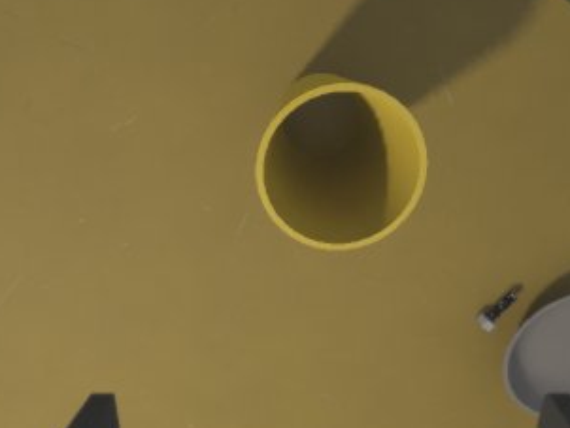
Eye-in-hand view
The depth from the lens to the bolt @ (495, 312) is 40.4 centimeters.
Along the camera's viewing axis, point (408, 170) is 27.4 centimeters out.
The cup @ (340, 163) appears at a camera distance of 35.2 centimeters.
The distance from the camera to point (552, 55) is 35.6 centimeters.
